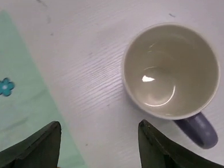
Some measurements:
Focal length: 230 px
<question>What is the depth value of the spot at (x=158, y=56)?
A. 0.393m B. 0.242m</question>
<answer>B. 0.242m</answer>
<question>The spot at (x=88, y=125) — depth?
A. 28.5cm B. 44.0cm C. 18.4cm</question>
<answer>A. 28.5cm</answer>
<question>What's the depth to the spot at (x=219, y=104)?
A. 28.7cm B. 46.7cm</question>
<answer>A. 28.7cm</answer>
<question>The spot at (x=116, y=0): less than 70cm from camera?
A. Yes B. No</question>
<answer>A. Yes</answer>
